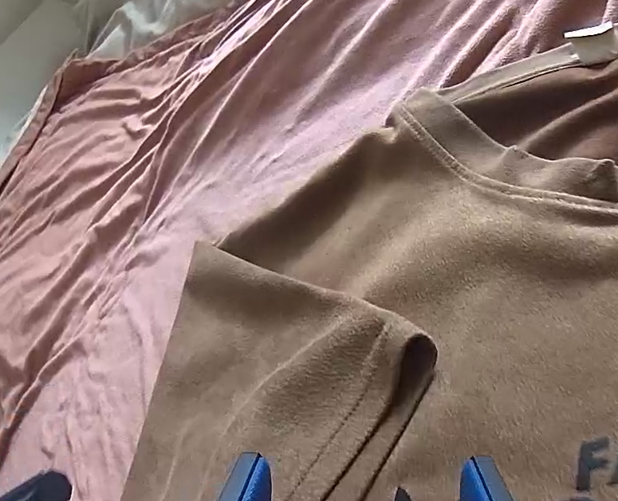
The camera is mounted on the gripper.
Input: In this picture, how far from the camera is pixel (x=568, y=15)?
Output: Around 244 millimeters
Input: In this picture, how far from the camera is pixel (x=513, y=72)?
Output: Around 238 millimeters
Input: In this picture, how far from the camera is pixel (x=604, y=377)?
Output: Around 124 millimeters
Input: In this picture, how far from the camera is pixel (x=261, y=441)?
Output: Around 197 millimeters
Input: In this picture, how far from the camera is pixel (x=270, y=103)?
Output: Around 423 millimeters
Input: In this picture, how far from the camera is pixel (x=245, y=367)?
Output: Around 228 millimeters
